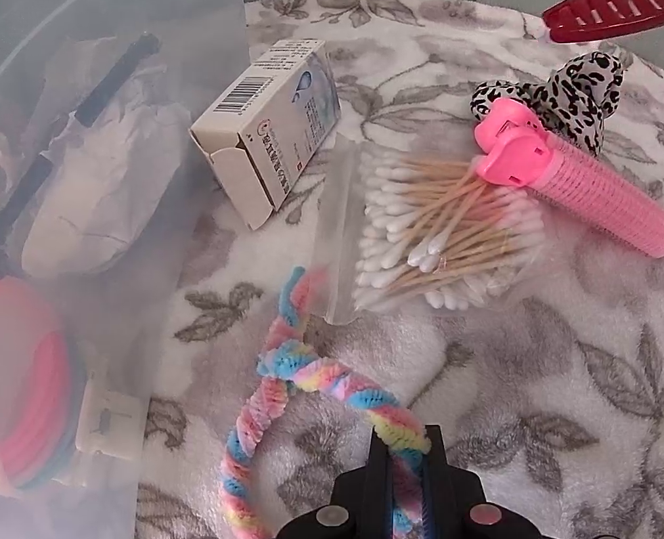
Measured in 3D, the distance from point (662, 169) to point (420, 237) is 22.3 centimetres.
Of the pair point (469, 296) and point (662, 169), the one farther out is point (662, 169).
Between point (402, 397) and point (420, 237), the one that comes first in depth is point (402, 397).
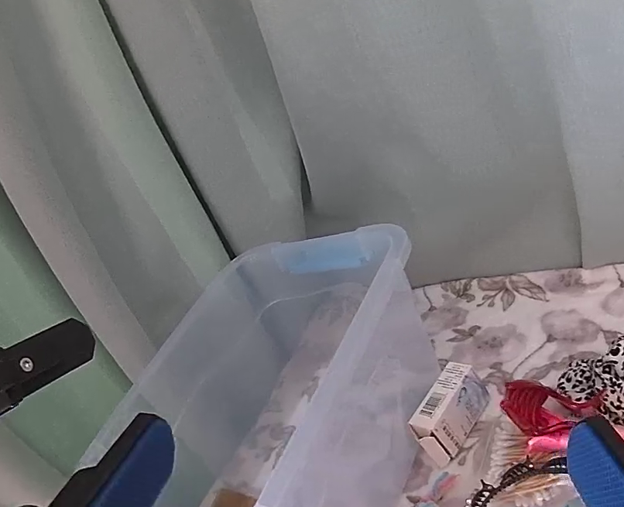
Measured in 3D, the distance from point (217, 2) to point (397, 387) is 38.2 centimetres.
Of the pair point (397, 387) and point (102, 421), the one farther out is point (102, 421).
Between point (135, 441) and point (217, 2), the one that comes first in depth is point (135, 441).
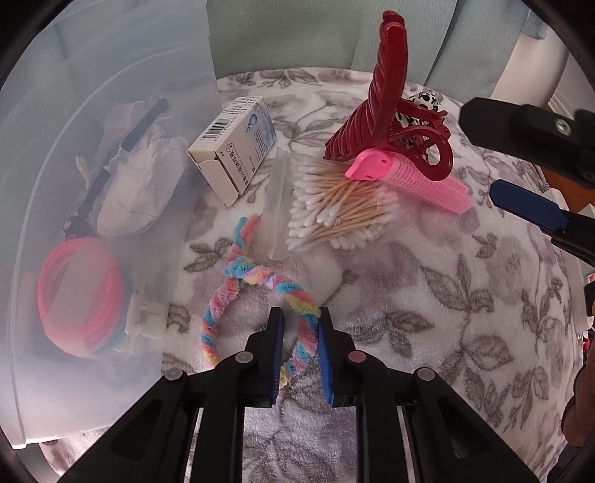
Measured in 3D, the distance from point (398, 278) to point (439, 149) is 8.0 centimetres.
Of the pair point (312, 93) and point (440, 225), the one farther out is point (312, 93).
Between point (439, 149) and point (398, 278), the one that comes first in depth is point (439, 149).
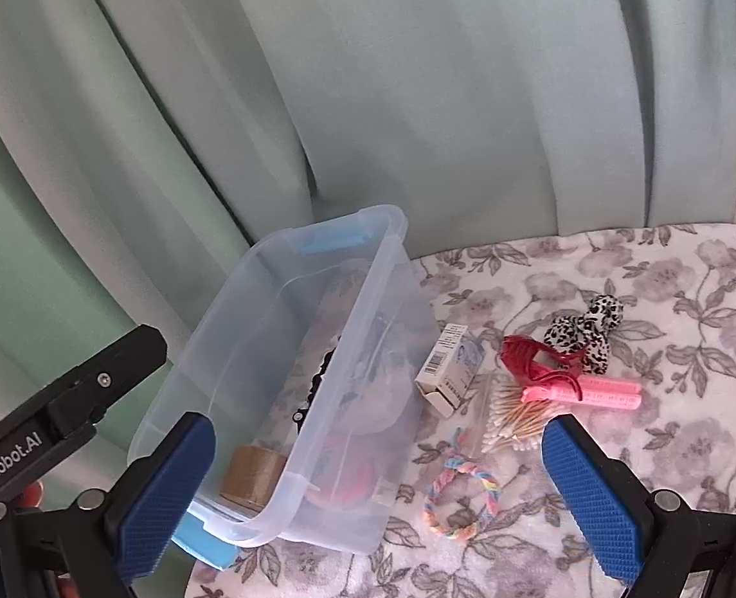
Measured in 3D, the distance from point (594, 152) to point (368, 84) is 22.5 centimetres.
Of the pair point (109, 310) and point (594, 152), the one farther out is point (109, 310).
